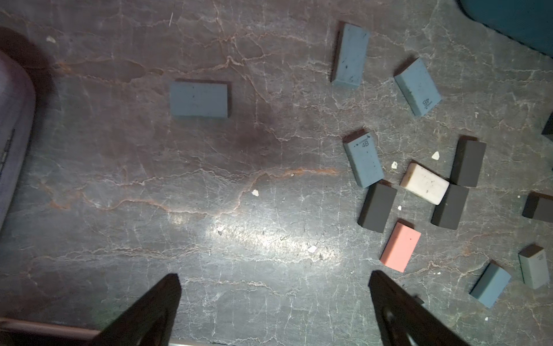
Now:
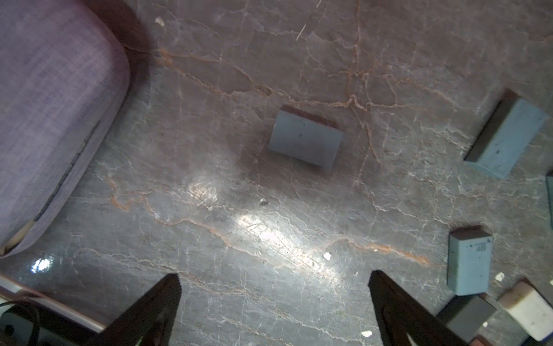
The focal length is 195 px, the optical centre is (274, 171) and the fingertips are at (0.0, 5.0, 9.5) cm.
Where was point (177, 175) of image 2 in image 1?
[105, 163]
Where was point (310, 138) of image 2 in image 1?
[202, 96]
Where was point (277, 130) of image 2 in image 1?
[172, 98]
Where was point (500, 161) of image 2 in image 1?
[351, 73]
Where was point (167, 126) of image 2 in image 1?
[83, 124]
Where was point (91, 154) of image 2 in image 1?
[17, 165]
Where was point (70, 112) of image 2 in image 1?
out of view
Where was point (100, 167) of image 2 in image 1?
[32, 177]
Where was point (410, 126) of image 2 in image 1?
[281, 68]
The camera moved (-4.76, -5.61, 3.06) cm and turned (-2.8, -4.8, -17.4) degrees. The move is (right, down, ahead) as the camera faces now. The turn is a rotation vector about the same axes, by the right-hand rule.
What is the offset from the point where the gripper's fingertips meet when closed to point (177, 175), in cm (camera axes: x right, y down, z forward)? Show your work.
Same point in image 1: (105, 163)
Lens distortion: small
With the camera's turn undone = (105, 163) rotated by (2.8, 4.8, 17.4) degrees = (141, 109)
Shift in y = 109 − 175 = -66 px
Pixels from centre = 109 − 171 = -62 px
Depth = (focal length × move down − pixels from centre × move ahead) / shift = (195 × (-5.61) − (-62) × 3.06) / (-66) = (-1093.95 − (-189.72)) / (-66) = -904.23 / (-66) = 13.7 cm
Right of the camera = (x − centre x) × depth / focal length = (177 − 274) × 13.7 / 195 = -6.8 cm
Down from the camera = (y − centre y) × depth / focal length = (175 − 171) × 13.7 / 195 = 0.3 cm
From the fingertips = (right, down, depth) − fingertips = (-6.8, 0.3, 13.7) − (0.0, 5.0, 9.5) = (-6.8, -4.7, 4.2) cm
Would the fingertips close on that exact spot? no
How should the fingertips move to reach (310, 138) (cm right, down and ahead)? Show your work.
Same point in image 1: (202, 96)
Lens distortion: small
With the camera's turn undone = (202, 96) rotated by (2.8, 4.8, 17.4) degrees = (245, 71)
Shift in y = 71 − 138 = -67 px
Pixels from centre = 71 − 171 = -100 px
Depth = (focal length × move down − pixels from centre × move ahead) / shift = (195 × (-5.61) − (-100) × 3.06) / (-67) = (-1093.95 − (-306)) / (-67) = -787.95 / (-67) = 11.8 cm
Right of the camera = (x − centre x) × depth / focal length = (310 − 274) × 11.8 / 195 = 2.2 cm
Down from the camera = (y − centre y) × depth / focal length = (138 − 171) × 11.8 / 195 = -2.0 cm
From the fingertips = (right, down, depth) − fingertips = (2.2, -2.0, 11.8) − (0.0, 5.0, 9.5) = (2.2, -7.0, 2.3) cm
Would the fingertips close on that exact spot? no
